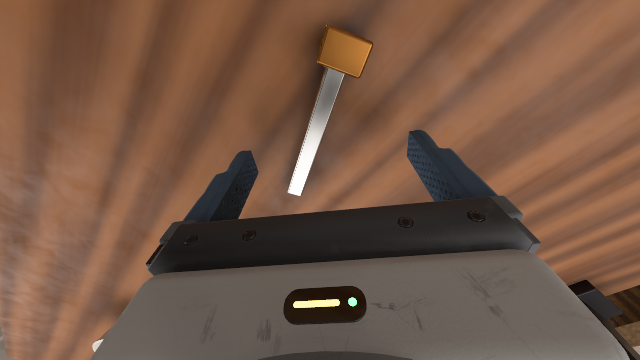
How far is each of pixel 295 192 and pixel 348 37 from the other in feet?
0.41

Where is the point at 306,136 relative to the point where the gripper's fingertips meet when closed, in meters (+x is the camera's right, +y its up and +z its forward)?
(-0.017, 0.013, 0.007)

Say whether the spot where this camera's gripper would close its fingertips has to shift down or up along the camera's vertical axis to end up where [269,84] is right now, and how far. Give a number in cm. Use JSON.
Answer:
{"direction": "up", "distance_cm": 4.9}

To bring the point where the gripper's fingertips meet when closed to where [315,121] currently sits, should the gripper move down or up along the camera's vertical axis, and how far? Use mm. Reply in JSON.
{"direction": "up", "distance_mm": 23}

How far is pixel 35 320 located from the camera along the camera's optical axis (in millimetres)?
397

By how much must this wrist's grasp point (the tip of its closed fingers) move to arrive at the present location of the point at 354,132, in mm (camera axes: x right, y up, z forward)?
(21, 19, 19)

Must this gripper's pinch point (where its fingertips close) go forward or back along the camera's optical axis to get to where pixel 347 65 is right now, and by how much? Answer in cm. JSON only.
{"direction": "back", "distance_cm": 3.4}

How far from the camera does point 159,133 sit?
18.6 centimetres

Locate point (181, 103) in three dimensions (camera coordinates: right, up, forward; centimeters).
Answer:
(-10.6, 5.8, 17.1)

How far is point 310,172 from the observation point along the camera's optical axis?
205mm

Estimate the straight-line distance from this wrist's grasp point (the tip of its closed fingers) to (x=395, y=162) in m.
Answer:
0.07

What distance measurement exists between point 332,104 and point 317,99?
11 mm

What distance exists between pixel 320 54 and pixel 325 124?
48 millimetres

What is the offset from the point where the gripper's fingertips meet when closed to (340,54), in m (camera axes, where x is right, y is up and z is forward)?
(0.005, 0.051, -0.037)

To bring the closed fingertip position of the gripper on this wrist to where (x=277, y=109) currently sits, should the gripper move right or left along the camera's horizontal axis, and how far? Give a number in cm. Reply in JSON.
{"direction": "left", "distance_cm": 3.9}

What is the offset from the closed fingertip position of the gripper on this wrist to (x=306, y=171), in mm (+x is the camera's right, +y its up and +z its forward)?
(-18, -12, 25)

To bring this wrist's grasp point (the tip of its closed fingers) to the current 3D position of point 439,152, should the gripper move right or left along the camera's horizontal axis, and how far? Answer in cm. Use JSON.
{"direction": "right", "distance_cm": 5.9}

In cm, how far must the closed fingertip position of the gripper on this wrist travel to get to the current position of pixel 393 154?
6.4

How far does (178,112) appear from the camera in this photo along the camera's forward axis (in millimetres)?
175

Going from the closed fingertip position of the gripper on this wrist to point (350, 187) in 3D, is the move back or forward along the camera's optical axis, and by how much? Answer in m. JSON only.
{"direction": "forward", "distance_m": 0.051}
